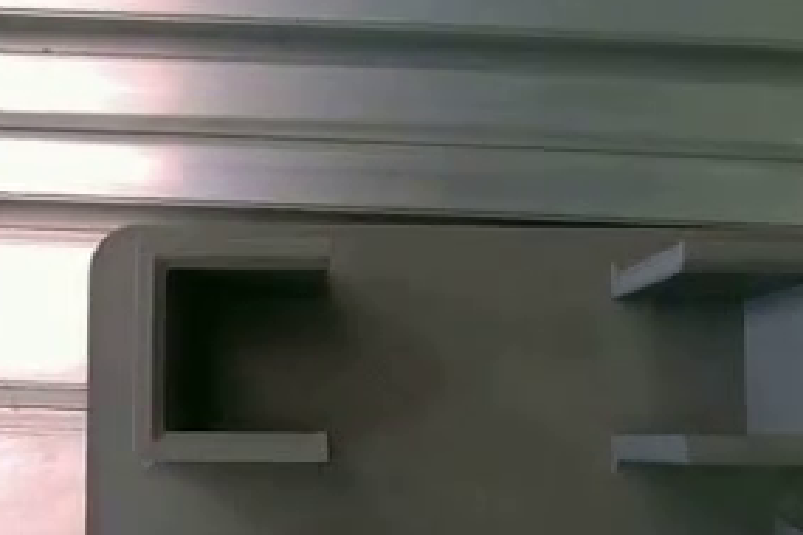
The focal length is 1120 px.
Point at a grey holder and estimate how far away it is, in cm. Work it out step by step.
Position in the image: (801, 291)
Edge pixels: (742, 240), (742, 463)
Size in the image = 463 - 240 = 223 px
True size ≈ 3.8 cm
Depth = focal length · true size / size in the image = 1120 · 3.8 / 223 = 19.1 cm
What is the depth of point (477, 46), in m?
0.24
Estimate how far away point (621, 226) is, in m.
0.24
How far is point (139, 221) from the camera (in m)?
0.24
